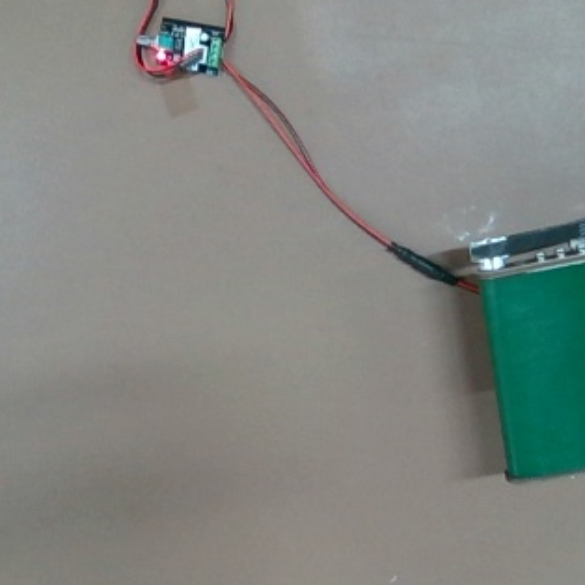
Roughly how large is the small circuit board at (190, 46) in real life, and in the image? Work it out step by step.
Physical size ~ 4.9 cm
Opposite edges: (157, 40), (221, 52)
Size in the image = sqrt((221 - 157)**2 + (52 - 40)**2) = 65 px
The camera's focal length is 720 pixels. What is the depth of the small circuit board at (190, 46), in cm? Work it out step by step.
Depth = focal length * physical size / size in the image = 720 * 4.9 / 65 = 54.3 cm
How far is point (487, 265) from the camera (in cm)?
50.3
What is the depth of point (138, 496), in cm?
62.0
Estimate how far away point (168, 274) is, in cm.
58.3
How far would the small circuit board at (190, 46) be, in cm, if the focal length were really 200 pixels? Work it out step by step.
Depth = focal length * physical size / size in the image = 200 * 4.9 / 65 = 15.1 cm
